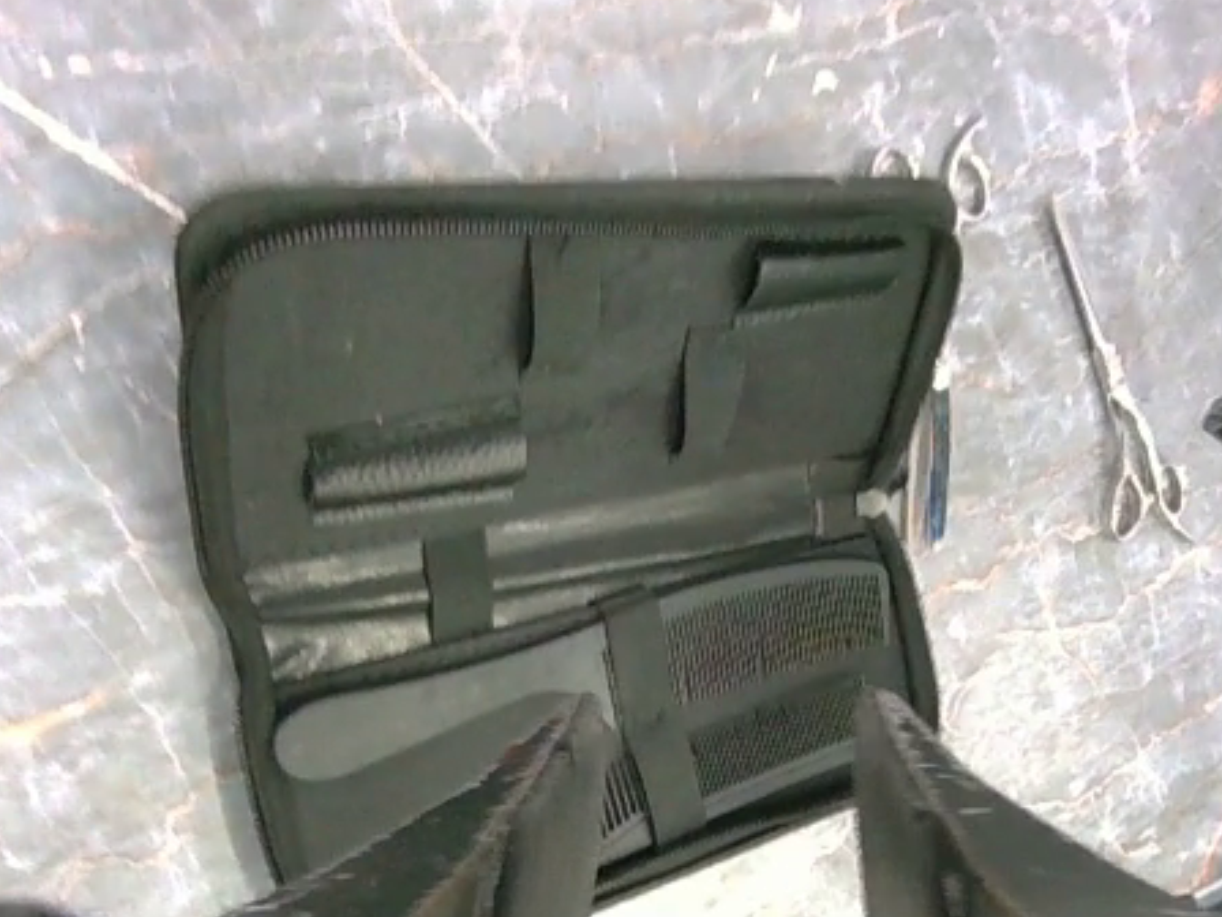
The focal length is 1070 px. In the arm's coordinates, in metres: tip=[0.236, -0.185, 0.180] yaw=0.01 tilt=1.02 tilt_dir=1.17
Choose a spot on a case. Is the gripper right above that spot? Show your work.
Case: pixel (533, 446)
Where the gripper would land: (405, 671)
Error right in the picture ≈ 0.032 m
Error up in the picture ≈ 0.061 m
Picture right, in the arm's axes = (cos(yaw), sin(yaw)) = (cos(0.01), sin(0.01)) = (1.000, 0.010)
Picture up, in the arm's axes = (-sin(yaw), cos(yaw)) = (-0.010, 1.000)
Move = error right × picture right + error up × picture up = 0.032 × (1.000, 0.010) + 0.061 × (-0.010, 1.000) = (0.031, 0.061) m
Goal = tip + move = (0.236, -0.185) + (0.031, 0.061) = (0.267, -0.124) m
Distance to move = √(0.031² + 0.061²) = 0.068 m
Lined up (within 0.02 m)? 0.068 ≥ 0.02, so no
